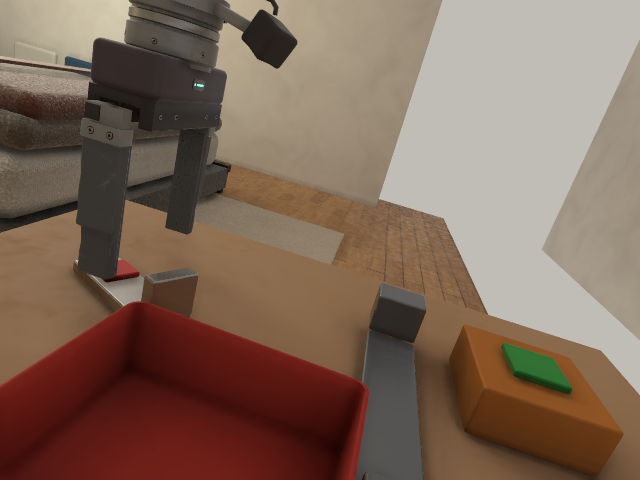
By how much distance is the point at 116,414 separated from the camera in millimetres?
221

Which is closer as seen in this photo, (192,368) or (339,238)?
(192,368)

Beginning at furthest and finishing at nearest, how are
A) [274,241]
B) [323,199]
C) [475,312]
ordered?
1. [323,199]
2. [274,241]
3. [475,312]

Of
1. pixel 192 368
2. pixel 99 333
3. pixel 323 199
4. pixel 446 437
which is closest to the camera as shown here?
pixel 99 333

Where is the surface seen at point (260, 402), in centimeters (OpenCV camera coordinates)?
(-3.4, 9.2, 24.0)

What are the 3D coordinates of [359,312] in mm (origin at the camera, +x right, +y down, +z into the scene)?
(38, 70, 411)

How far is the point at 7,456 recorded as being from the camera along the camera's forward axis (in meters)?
0.176

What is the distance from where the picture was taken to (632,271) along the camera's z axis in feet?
10.368

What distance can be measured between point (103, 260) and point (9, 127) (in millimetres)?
1558

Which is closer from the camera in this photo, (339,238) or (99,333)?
(99,333)

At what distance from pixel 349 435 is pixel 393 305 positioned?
0.477 feet

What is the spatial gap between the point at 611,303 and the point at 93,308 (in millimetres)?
3859

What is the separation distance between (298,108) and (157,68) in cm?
432.7

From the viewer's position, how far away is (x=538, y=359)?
12.52 inches

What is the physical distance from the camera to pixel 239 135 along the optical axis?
4.585 meters

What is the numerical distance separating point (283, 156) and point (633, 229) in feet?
10.490

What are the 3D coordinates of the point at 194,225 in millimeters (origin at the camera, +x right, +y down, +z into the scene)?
(-150, -17, 509)

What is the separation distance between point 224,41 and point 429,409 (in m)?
4.691

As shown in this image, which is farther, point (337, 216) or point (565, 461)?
point (337, 216)

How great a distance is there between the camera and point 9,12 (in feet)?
13.570

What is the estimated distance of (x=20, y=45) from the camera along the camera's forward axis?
164.38 inches

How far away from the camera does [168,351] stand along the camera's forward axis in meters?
0.244

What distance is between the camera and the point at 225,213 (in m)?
3.005
